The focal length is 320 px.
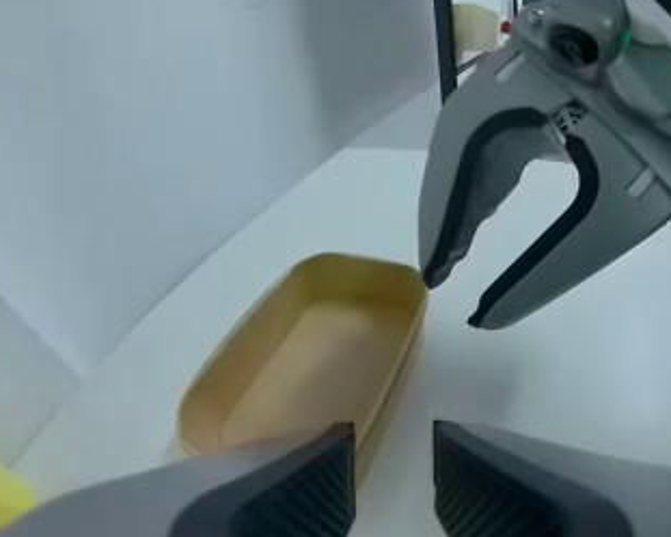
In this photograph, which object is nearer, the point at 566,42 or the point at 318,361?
the point at 566,42

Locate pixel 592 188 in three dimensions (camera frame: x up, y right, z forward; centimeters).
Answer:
(3.1, 9.6, 9.7)

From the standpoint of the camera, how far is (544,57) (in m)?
0.09

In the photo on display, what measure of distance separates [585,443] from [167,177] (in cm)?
59.6

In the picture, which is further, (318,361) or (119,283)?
(119,283)

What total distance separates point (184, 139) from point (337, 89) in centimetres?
44.9

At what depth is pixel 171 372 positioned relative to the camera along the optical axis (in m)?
0.27

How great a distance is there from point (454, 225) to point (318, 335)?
15.5 centimetres

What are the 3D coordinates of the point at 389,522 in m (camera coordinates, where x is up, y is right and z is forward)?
(-0.139, 0.025, 0.149)

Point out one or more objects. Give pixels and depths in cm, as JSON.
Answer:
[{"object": "container", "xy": [305, 361], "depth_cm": 24.5}]

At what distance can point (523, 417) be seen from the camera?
0.17 m

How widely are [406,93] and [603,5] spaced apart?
116.3cm

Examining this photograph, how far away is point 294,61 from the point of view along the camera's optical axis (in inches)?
25.22

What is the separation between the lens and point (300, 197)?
45.7cm

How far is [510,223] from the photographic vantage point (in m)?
0.31

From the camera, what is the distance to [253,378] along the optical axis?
241 mm

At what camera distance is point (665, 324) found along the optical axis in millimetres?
174
